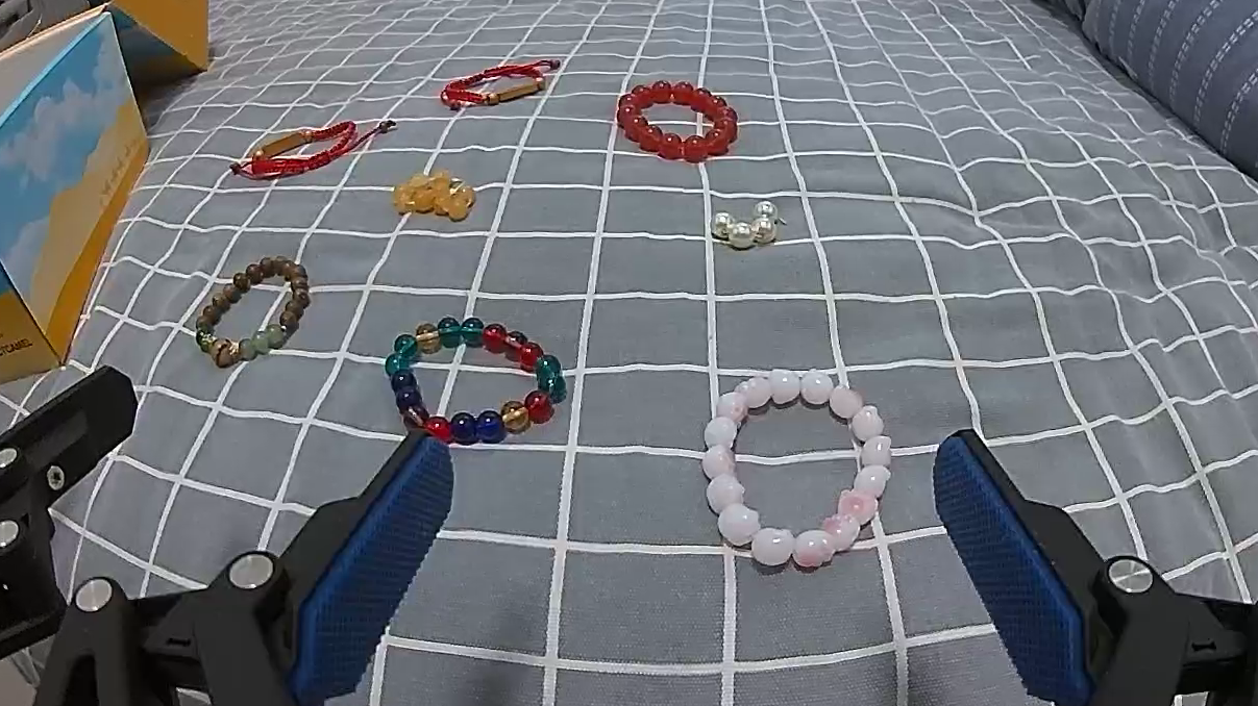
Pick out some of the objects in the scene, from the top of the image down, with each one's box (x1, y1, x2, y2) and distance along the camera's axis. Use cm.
- red string bracelet: [440, 58, 561, 109], 37.7 cm
- red bead bracelet: [616, 81, 738, 163], 36.0 cm
- red string bracelet: [230, 120, 395, 180], 32.0 cm
- pearl hair clip: [711, 200, 782, 250], 29.1 cm
- brown bead bracelet: [195, 256, 310, 369], 21.5 cm
- multicolored bead bracelet: [384, 317, 567, 445], 20.4 cm
- pearl hair clip: [701, 369, 891, 570], 17.8 cm

